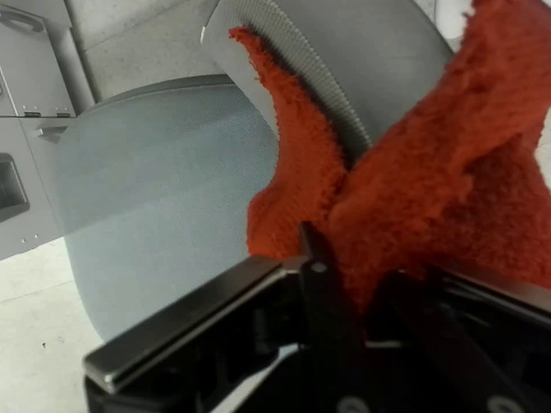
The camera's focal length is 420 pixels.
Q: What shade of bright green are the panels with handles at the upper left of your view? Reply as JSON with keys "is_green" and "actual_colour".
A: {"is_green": false, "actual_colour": "grey"}
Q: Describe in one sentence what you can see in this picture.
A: A dark gripper is holding a fuzzy red-orange cloth above smooth grey surfaces with rounded edges, with a pale floor and grey cabinet-like fronts at the left.
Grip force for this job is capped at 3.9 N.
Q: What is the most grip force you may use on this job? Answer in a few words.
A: At most 3.9 N
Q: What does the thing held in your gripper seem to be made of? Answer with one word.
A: Fabric
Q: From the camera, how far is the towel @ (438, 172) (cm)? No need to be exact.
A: 13 cm.
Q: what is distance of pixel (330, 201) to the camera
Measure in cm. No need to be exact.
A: 15 cm.
